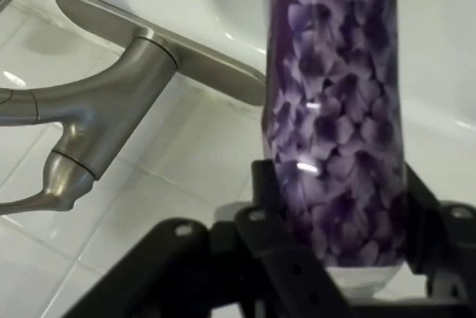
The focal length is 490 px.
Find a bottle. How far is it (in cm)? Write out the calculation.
Pixel: (332, 112)
Opposite edges: (267, 93), (397, 87)
Size in pixels = √((397 - 267)² + (93 - 87)²) = 130 px
Actual size ≈ 3.7 cm
Distance from the camera = focal length · actual size / size in pixels = 490 · 3.7 / 130 = 13.9 cm
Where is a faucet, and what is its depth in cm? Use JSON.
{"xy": [101, 104], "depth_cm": 44.2}
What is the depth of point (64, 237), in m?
0.48
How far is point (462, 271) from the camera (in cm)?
9.6
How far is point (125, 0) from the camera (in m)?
0.48
